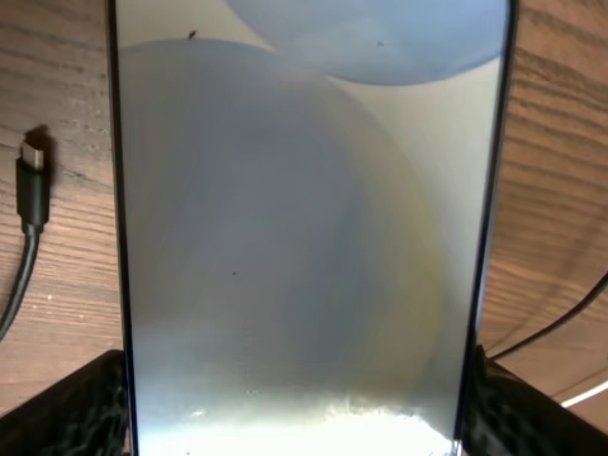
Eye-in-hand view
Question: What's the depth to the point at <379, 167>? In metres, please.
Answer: About 0.076 metres

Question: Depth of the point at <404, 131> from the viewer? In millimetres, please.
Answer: About 75 millimetres

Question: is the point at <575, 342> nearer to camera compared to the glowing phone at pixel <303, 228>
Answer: No

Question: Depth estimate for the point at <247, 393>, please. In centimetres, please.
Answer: About 8.5 centimetres

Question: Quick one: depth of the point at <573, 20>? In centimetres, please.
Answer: About 13.8 centimetres

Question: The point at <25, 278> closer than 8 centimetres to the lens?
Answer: No

